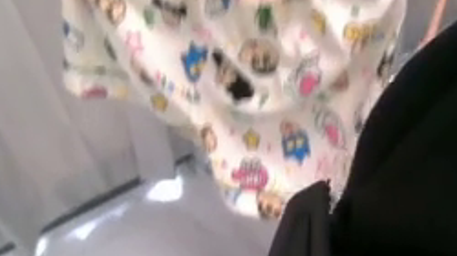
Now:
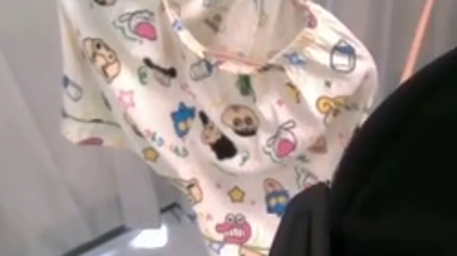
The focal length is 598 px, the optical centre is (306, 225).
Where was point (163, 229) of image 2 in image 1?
[178, 181]
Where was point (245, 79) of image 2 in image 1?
[265, 11]
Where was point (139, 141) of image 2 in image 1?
[147, 89]
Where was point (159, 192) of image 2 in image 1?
[173, 143]
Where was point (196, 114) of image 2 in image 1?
[209, 55]
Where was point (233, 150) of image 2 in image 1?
[250, 91]
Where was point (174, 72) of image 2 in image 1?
[185, 10]
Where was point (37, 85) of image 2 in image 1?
[47, 31]
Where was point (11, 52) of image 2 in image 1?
out of view
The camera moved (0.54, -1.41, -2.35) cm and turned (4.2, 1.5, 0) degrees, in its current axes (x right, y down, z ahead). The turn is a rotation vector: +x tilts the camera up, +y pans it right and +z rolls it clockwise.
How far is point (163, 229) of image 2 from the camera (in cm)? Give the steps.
In image 1: (178, 181)
Lens distortion: small
Without the rotation = (178, 181) rotated by (-4.2, -1.5, 0) degrees = (162, 225)
Disparity in y = 225 - 229 = -4 px, too small to triangulate
Estimated depth ≈ 170.1 cm
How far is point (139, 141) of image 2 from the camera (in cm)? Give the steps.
In image 1: (147, 89)
Lens distortion: small
Without the rotation = (147, 89) rotated by (-4.2, -1.5, 0) degrees = (132, 134)
Disparity in x = 132 - 139 = -7 px, too small to triangulate
Estimated depth ≈ 79.5 cm
